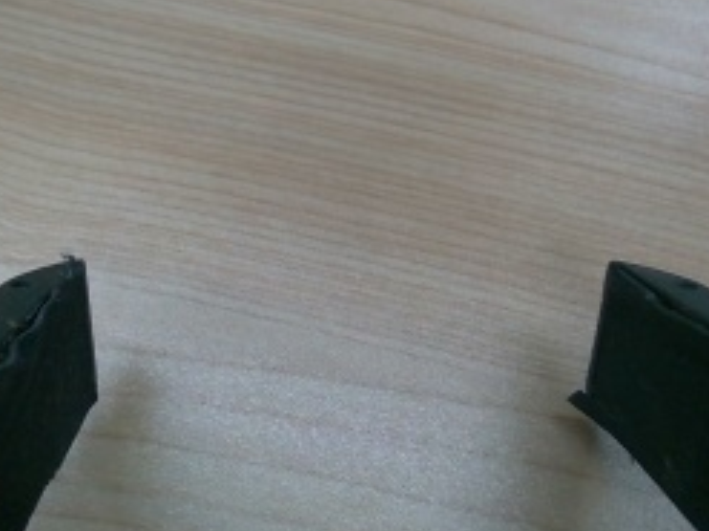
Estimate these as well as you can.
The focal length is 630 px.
Which of the two, the spot at (569, 463) or the spot at (199, 47), is further from the camera?
A. the spot at (569, 463)
B. the spot at (199, 47)
B. the spot at (199, 47)
Which of the two, the spot at (231, 73) or the spot at (78, 377), is further from the camera?
A. the spot at (231, 73)
B. the spot at (78, 377)
A. the spot at (231, 73)
Which of the two, the spot at (526, 480) or the spot at (47, 454), is further from the camera?
A. the spot at (47, 454)
B. the spot at (526, 480)
B. the spot at (526, 480)
What's the straight distance from the spot at (78, 377) over to the spot at (47, 454)? Roughly is fine.
1 cm
What distance separates the spot at (345, 58) from the camera?
A. 7 cm
B. 14 cm
C. 28 cm
D. 57 cm
B. 14 cm
